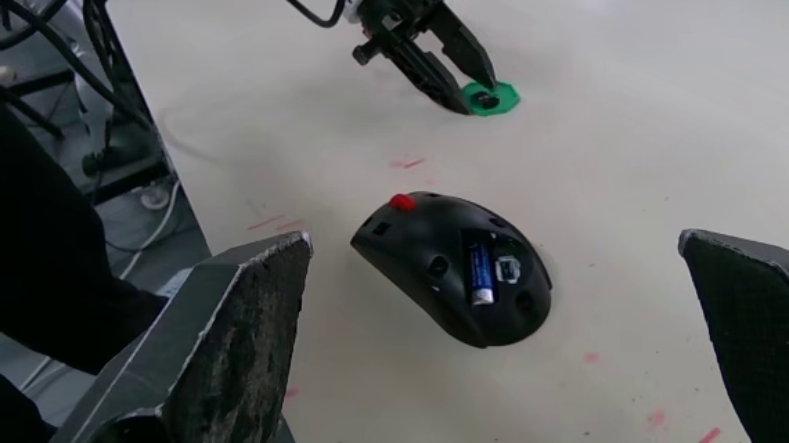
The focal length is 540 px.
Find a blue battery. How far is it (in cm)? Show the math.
Location: (481, 263)
Opposite edges: (479, 242), (482, 303)
Apparent size = √((482 − 479)² + (303 − 242)²) = 61 px
Actual size ≈ 2.9 cm
Distance = focal length × actual size / apparent size = 540 × 2.9 / 61 = 25.7 cm
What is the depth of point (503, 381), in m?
0.230
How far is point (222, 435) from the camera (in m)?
0.065
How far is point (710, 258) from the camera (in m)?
0.093
